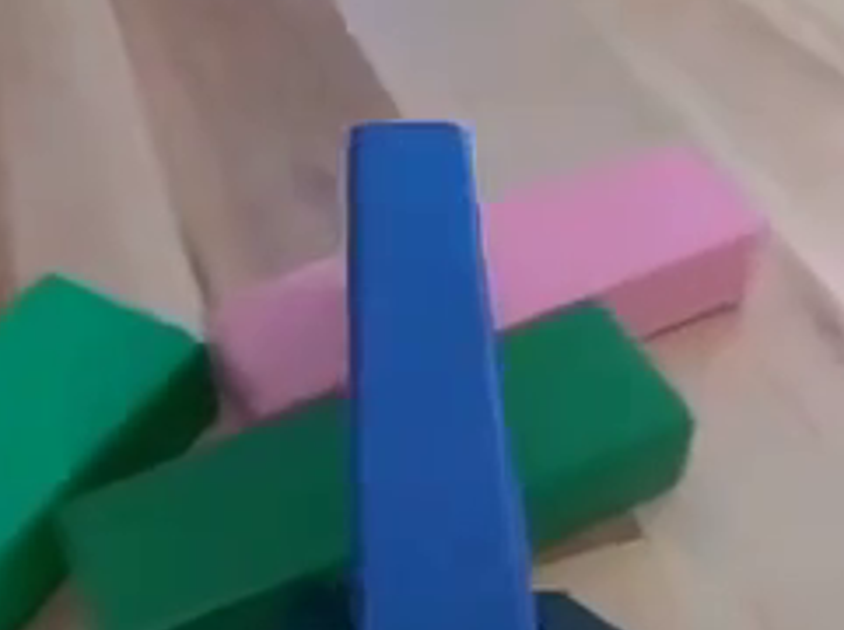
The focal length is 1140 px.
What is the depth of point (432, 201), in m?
0.126
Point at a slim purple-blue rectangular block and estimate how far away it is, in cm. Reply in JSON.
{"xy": [443, 558], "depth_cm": 9.6}
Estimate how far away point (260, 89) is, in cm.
21.3
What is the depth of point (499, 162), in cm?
19.3
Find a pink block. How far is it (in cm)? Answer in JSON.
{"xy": [635, 232], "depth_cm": 15.8}
